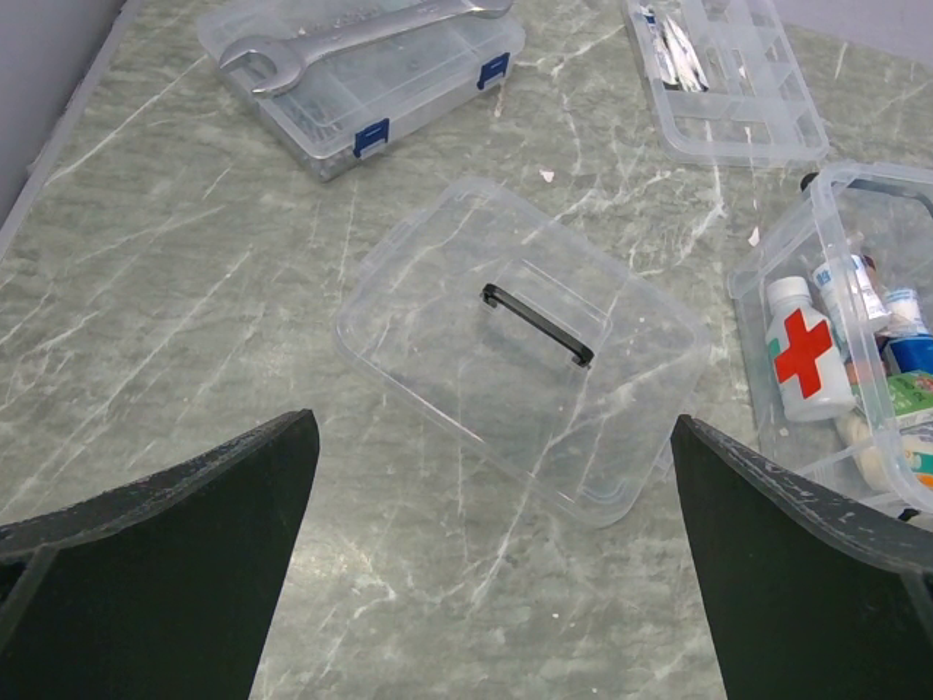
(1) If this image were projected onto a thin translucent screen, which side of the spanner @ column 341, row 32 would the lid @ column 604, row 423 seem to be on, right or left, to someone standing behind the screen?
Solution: Left.
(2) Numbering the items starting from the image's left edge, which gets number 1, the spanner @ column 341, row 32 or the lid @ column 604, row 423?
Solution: The spanner.
